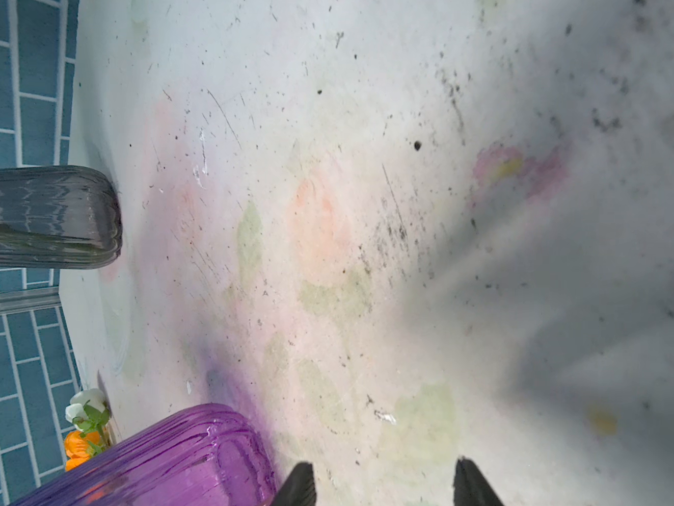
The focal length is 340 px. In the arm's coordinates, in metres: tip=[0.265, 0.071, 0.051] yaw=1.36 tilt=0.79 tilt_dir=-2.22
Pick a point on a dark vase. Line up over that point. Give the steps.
Dark vase: at (22, 218)
Spot straight below the gripper: (455, 412)
Offset right in the picture ≈ -0.425 m
Offset up in the picture ≈ 0.065 m
Picture right, in the arm's axes = (cos(yaw), sin(yaw)) = (cos(1.36), sin(1.36)) = (0.209, 0.978)
Picture up, in the arm's axes = (-sin(yaw), cos(yaw)) = (-0.978, 0.209)
Move = offset right · picture right + offset up · picture up = -0.425 · (0.209, 0.978) + 0.065 · (-0.978, 0.209) = (-0.152, -0.402) m
New position = tip + move = (0.265, 0.071) + (-0.152, -0.402) = (0.113, -0.331) m
Length of the move = √((-0.152)² + (-0.402)²) = 0.430 m
Lined up to begin with (within 0.02 m)? 0.430 ≥ 0.02, so no
